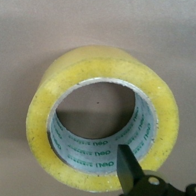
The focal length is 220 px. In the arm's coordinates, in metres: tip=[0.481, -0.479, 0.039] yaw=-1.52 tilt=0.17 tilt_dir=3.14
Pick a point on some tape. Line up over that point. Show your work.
Tape: pixel (102, 117)
Going straight down, the gripper lands at: (54, 155)
Gap right in the picture ~ 0.044 m
Gap up in the picture ~ 0.010 m
Picture right, in the arm's axes = (cos(yaw), sin(yaw)) = (cos(-1.52), sin(-1.52)) = (0.051, -0.999)
Picture up, in the arm's axes = (-sin(yaw), cos(yaw)) = (0.999, 0.051)
Move = gap right * picture right + gap up * picture up = 0.044 * (0.051, -0.999) + 0.010 * (0.999, 0.051) = (0.012, -0.043) m
New position = tip + move = (0.481, -0.479) + (0.012, -0.043) = (0.493, -0.522) m
Distance to move = sqrt(0.012**2 + (-0.043)**2) = 0.045 m
Lined up already (within 0.02 m)? 0.045 >= 0.02, so no
